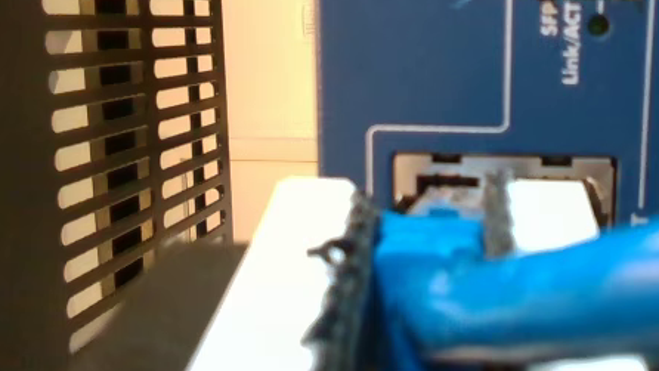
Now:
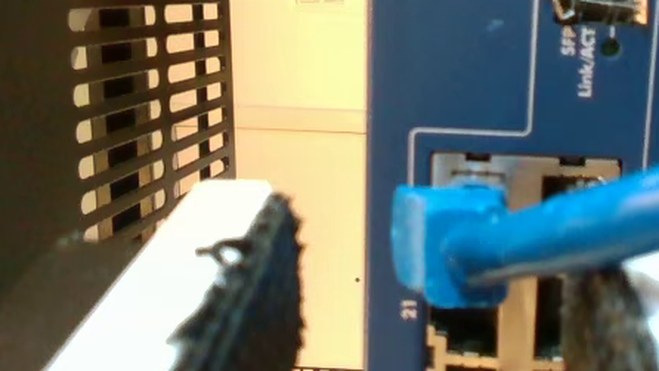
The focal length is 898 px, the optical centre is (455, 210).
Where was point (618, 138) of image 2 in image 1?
[611, 132]
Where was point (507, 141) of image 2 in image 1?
[481, 138]
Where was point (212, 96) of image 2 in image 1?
[206, 123]
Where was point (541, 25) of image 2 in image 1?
[516, 1]
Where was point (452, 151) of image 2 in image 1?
[417, 152]
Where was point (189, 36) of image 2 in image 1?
[181, 60]
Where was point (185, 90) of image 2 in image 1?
[177, 116]
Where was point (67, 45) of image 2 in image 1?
[44, 68]
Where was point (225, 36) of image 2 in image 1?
[218, 61]
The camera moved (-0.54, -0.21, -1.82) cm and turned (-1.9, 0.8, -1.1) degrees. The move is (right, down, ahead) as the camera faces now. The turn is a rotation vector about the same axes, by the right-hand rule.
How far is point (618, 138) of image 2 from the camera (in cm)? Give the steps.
Match in image 1: (611, 132)
Lens distortion: small
Corrected for the turn = (611, 132) rotated by (1.9, -0.8, 1.1) degrees = (600, 105)
Disparity in y = 105 - 138 = -33 px
Pixels from centre = 105 - 210 = -105 px
Depth = (focal length × move down - pixels from centre × move ahead) / disparity = (898 × (-0.21) - (-105) × (-1.82)) / (-33) = (-188.58 - 191.1) / (-33) = -379.68 / (-33) = 11.5 cm
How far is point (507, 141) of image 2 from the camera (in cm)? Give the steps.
Match in image 1: (481, 138)
Lens distortion: small
Corrected for the turn = (481, 138) rotated by (1.9, -0.8, 1.1) degrees = (470, 108)
Disparity in x = 470 - 507 = -37 px
Pixels from centre = 470 - 455 = 15 px
Depth = (focal length × move right - pixels from centre × move ahead) / disparity = (898 × (-0.54) - 15 × (-1.82)) / (-37) = (-484.92 - (-27.3)) / (-37) = -457.62 / (-37) = 12.4 cm
